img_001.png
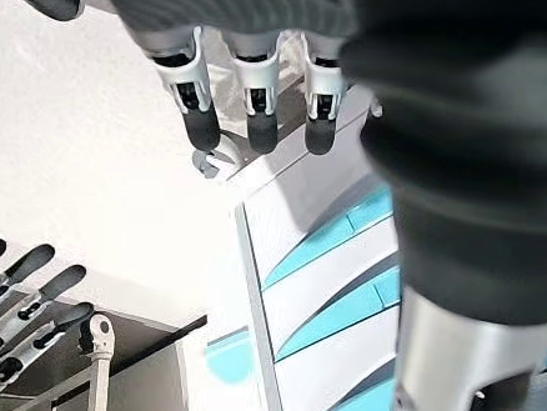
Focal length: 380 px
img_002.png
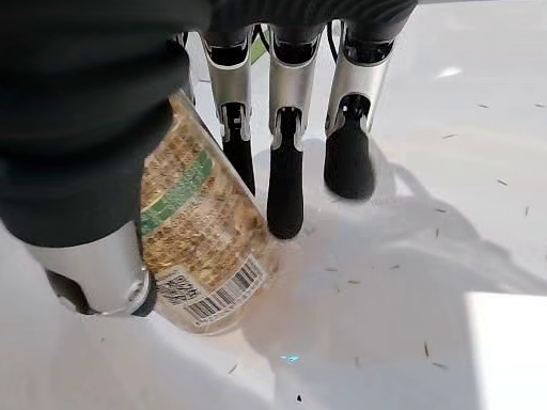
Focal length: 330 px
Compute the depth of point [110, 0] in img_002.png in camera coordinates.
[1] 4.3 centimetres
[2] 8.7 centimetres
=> [1] 4.3 centimetres
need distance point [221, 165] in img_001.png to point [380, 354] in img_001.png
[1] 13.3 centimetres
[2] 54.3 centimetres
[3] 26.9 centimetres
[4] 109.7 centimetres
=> [2] 54.3 centimetres
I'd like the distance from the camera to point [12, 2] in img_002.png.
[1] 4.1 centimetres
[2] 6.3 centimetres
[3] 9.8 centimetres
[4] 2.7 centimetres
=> [1] 4.1 centimetres
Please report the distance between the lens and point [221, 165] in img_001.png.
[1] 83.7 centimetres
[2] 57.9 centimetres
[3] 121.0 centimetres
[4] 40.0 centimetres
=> [1] 83.7 centimetres
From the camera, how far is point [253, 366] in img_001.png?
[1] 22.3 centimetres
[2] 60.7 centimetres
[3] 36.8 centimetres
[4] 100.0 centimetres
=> [2] 60.7 centimetres
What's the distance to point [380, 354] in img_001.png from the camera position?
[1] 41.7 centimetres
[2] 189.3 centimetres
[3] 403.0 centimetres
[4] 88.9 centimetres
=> [1] 41.7 centimetres
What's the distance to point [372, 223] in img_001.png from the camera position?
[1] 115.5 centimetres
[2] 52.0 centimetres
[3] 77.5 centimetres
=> [2] 52.0 centimetres
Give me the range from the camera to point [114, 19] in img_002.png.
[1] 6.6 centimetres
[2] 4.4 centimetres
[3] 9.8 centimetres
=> [2] 4.4 centimetres
